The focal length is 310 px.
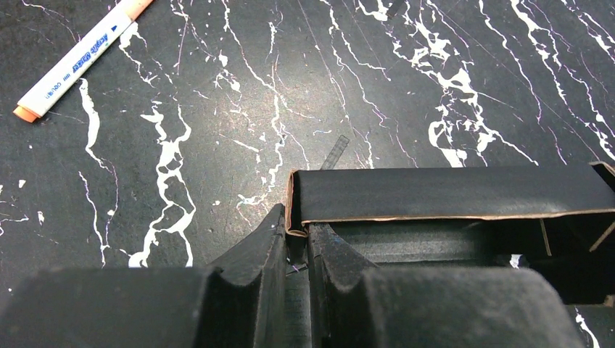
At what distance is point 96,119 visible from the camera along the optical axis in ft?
0.643

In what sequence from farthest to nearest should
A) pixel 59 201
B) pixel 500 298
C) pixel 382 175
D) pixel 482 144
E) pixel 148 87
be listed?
pixel 482 144 > pixel 148 87 > pixel 59 201 > pixel 382 175 > pixel 500 298

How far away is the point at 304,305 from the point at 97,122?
0.561ft

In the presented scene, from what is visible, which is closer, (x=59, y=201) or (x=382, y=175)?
(x=382, y=175)

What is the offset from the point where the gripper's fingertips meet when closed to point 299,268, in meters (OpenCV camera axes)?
(0.001, 0.037, 0.040)

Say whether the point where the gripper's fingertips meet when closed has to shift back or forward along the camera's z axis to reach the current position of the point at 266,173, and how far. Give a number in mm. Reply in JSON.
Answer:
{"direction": "forward", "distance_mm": 53}

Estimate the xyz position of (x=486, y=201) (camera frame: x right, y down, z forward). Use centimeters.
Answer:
(7.1, 0.9, 11.9)

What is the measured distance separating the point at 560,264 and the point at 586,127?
16.5 cm

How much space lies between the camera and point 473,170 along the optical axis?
0.129m

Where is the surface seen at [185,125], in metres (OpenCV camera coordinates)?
(-0.076, -0.034, 0.203)

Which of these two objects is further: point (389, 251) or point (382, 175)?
point (389, 251)

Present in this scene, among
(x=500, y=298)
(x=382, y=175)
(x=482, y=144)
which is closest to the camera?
(x=500, y=298)

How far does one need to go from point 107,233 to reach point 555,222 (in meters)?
0.237

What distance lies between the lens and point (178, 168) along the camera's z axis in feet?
0.641

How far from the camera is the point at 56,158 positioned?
186 mm

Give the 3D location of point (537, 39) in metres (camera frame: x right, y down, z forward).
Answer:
(0.204, -0.119, 0.269)

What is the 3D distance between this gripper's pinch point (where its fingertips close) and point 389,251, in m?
0.071

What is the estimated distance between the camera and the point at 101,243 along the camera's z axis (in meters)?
0.178

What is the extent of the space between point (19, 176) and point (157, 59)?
0.109 meters

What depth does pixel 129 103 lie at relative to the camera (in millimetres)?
202

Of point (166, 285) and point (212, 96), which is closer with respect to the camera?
point (166, 285)

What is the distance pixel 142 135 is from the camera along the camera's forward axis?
19.7cm

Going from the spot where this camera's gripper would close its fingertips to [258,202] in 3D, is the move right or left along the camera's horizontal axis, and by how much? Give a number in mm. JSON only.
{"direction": "left", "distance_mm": 25}

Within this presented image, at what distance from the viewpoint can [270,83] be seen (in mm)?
220

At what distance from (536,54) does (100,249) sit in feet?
1.172

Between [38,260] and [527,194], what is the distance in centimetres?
24.2

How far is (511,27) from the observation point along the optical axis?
0.879 ft
